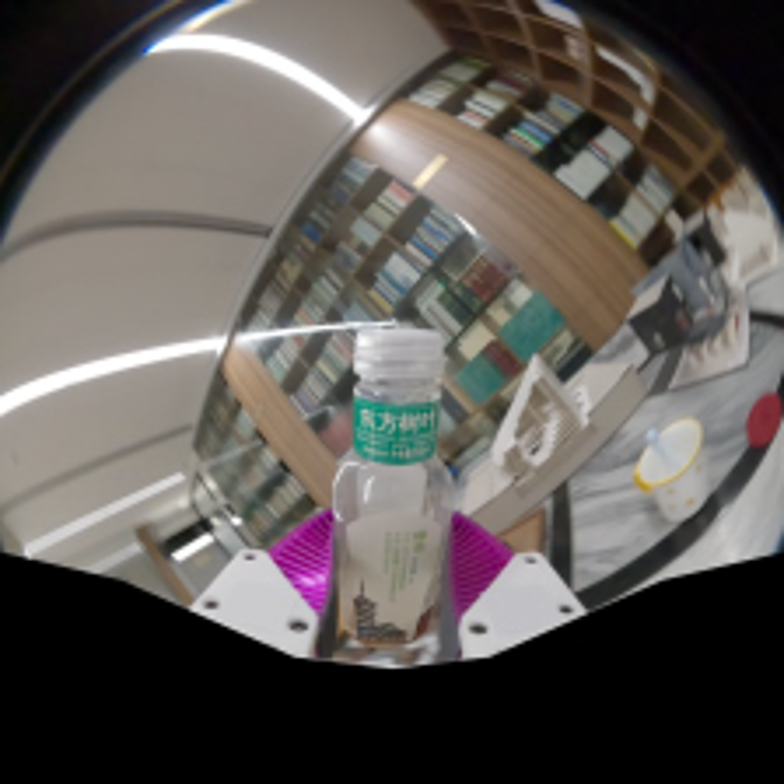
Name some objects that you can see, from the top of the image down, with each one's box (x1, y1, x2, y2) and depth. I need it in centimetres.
1. wooden bookshelf: [354, 102, 648, 350]; 164.9 cm
2. wooden bookshelf: [224, 161, 542, 508]; 286.0 cm
3. book: [364, 203, 396, 231]; 218.6 cm
4. book: [346, 217, 382, 256]; 229.2 cm
5. book: [332, 242, 360, 273]; 240.6 cm
6. book: [486, 280, 532, 329]; 196.1 cm
7. book: [500, 290, 567, 364]; 190.5 cm
8. book: [455, 322, 497, 360]; 209.7 cm
9. book: [480, 340, 522, 382]; 206.3 cm
10. book: [455, 354, 508, 406]; 215.3 cm
11. book: [441, 385, 469, 424]; 229.0 cm

